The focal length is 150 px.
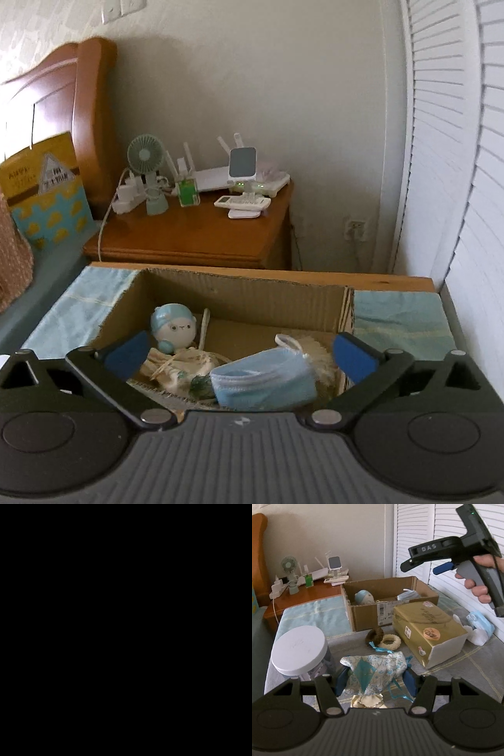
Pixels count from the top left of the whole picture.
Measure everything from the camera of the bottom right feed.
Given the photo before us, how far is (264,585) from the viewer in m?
0.595

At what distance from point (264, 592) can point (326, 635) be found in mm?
635

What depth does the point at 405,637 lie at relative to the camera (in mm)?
283

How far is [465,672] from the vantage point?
0.229m

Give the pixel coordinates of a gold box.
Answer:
(426, 628)

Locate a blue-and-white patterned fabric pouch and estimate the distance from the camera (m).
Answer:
[374, 671], 0.135 m

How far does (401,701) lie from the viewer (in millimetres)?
197

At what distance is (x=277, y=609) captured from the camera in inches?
21.26

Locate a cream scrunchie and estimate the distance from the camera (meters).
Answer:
[390,641], 0.299 meters

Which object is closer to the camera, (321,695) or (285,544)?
(321,695)

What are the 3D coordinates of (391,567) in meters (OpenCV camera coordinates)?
(0.097, -0.463, 0.998)

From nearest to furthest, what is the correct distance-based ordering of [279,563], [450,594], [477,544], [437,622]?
[477,544] < [437,622] < [450,594] < [279,563]

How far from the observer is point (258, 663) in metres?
0.439

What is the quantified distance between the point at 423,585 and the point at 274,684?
1.436 feet

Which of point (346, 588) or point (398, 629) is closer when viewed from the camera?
point (398, 629)

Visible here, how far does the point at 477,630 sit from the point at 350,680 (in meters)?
0.296

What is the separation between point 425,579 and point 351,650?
50.1 centimetres

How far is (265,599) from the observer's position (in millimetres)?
624

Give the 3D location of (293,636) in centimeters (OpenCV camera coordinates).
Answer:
(-13.9, 1.0, 21.1)

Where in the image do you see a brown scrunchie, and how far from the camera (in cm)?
[375,634], 29.5 cm

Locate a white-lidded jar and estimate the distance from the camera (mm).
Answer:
(298,647), 193 mm

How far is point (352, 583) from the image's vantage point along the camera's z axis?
38.2 centimetres
